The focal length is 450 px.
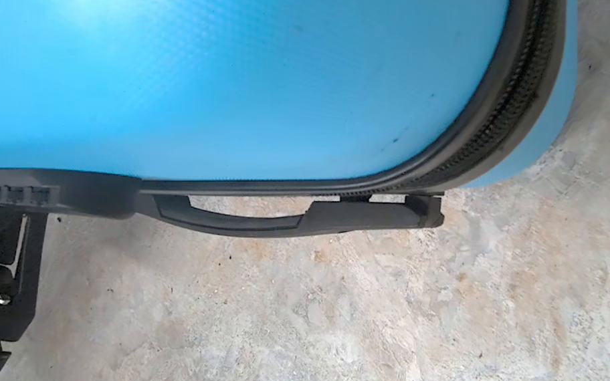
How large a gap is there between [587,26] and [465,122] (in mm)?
138

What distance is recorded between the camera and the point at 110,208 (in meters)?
0.164

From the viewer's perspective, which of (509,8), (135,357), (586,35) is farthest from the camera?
(135,357)

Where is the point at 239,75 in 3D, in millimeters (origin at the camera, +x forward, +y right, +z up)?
(73, -10, 17)

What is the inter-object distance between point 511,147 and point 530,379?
0.427 ft

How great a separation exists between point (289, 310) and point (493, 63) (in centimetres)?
22.7

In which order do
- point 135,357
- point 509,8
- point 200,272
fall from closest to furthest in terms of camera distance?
1. point 509,8
2. point 200,272
3. point 135,357

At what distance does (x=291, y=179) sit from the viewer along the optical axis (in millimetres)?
140

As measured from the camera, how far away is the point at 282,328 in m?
0.302

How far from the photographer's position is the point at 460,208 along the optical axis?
22.7 centimetres

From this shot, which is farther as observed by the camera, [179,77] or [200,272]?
[200,272]

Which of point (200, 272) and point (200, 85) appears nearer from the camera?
point (200, 85)

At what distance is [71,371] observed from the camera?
0.465 m

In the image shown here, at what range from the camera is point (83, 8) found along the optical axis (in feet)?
0.236

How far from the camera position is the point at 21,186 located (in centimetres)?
16.6

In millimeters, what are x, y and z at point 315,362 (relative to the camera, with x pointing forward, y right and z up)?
(282, 9, -96)

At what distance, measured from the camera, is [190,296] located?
0.365 metres

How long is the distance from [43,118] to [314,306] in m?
0.213

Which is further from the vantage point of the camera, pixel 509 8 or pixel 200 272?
pixel 200 272

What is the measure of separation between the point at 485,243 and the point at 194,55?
0.615 ft

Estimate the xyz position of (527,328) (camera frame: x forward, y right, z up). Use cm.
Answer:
(20.2, 10.5, -6.1)

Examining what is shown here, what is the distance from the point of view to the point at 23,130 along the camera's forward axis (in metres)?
0.106

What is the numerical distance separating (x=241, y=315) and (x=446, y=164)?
237 millimetres
